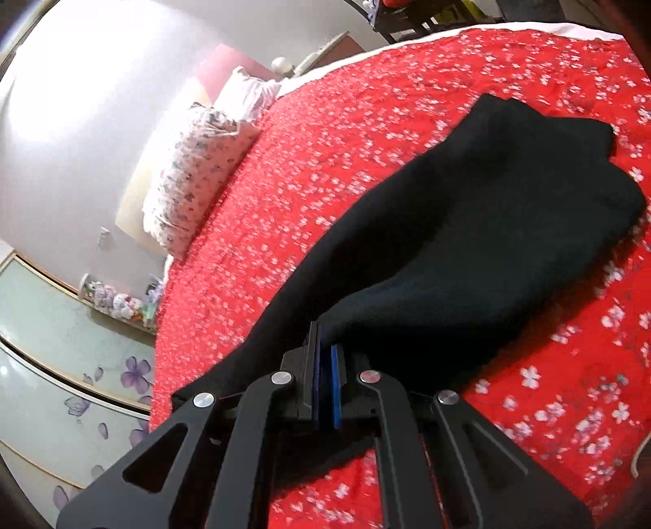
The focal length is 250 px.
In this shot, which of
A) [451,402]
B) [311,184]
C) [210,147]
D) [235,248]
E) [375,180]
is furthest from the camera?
[210,147]

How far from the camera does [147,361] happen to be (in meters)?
1.639

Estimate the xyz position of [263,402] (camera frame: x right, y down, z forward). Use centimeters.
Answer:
(-1.9, 4.2, 6.6)

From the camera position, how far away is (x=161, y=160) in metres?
0.889

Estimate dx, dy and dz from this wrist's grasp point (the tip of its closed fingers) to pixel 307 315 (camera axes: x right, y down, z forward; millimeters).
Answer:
(-13, -4, 30)

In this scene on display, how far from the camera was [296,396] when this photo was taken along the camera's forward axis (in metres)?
0.075

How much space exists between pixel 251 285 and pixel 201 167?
0.743 m

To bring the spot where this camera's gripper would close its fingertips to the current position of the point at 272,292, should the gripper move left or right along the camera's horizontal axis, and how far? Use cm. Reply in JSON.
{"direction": "left", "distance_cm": 6.8}

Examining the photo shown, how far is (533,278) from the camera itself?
8.7 centimetres

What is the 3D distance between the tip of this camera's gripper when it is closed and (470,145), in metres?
0.152

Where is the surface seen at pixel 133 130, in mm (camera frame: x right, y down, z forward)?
(-1325, -925, 1156)

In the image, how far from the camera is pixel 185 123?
0.803 m

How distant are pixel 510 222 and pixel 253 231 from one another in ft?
1.384

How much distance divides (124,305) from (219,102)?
1720mm

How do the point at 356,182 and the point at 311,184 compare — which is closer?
the point at 356,182

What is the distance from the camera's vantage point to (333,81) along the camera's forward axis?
0.532 meters

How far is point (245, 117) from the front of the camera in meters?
1.131

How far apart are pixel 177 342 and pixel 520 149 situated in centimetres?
84.8

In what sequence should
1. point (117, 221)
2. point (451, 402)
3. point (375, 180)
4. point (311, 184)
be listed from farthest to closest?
point (117, 221)
point (311, 184)
point (375, 180)
point (451, 402)

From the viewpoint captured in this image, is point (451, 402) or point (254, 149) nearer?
point (451, 402)

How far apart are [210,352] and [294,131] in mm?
535

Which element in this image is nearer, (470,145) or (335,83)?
(470,145)

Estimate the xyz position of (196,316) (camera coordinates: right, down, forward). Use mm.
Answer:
(-329, 131, 567)

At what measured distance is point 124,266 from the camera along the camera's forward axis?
5.170ft

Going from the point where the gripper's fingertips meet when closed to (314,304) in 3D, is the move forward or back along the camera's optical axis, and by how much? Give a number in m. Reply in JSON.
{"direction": "forward", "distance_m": 0.030}

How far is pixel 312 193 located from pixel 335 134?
0.123 metres

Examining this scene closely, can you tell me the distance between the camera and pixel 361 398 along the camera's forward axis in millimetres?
72
